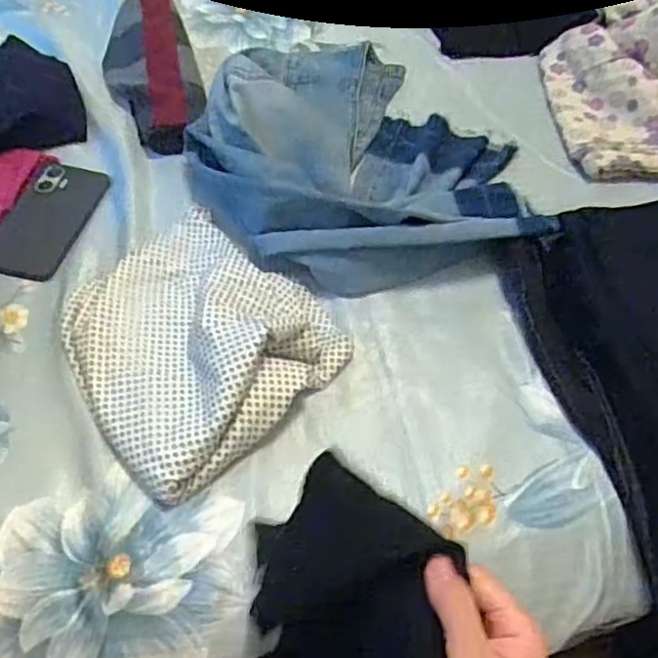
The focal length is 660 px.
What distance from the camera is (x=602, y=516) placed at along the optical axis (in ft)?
1.777

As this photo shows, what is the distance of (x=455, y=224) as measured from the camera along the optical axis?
0.645m

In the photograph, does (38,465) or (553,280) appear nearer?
(38,465)

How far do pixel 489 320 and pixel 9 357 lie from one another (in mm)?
458

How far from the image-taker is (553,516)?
0.536m

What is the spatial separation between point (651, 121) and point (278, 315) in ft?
1.778

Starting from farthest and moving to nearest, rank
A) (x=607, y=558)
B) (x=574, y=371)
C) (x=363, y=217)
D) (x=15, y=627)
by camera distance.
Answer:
(x=363, y=217), (x=574, y=371), (x=607, y=558), (x=15, y=627)

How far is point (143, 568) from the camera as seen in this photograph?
49.8 cm

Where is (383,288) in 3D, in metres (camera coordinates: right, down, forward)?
(0.055, -0.041, 0.673)

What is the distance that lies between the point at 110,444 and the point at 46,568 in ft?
0.343

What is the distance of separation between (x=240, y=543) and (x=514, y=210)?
1.502 feet

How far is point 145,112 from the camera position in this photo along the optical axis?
2.652ft

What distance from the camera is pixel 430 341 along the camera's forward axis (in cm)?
64.4

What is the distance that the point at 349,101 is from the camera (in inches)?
32.16

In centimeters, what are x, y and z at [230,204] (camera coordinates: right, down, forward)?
(-10.4, -13.2, 69.6)

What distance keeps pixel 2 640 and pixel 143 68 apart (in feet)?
2.189

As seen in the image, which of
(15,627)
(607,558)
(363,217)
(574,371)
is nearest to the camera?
(15,627)

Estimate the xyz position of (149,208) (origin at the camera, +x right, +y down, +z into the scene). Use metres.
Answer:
(-0.198, -0.134, 0.728)

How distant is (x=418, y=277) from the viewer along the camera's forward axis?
68.0 cm

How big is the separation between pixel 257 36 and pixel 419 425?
644 mm

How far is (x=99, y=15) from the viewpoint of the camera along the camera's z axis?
37.32 inches

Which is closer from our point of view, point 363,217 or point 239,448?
point 239,448
